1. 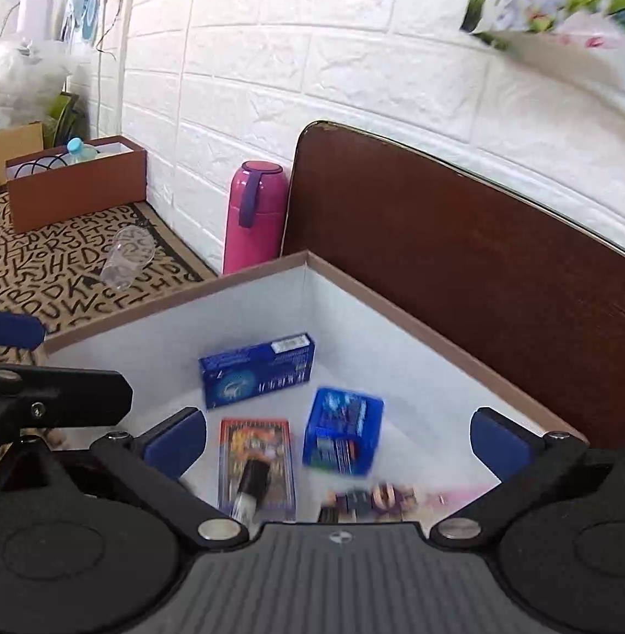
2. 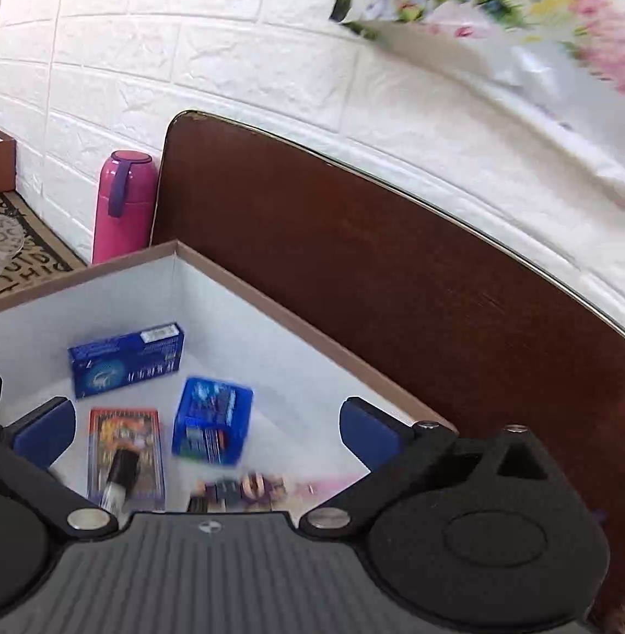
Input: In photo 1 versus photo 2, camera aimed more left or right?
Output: left
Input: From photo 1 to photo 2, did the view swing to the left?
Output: no
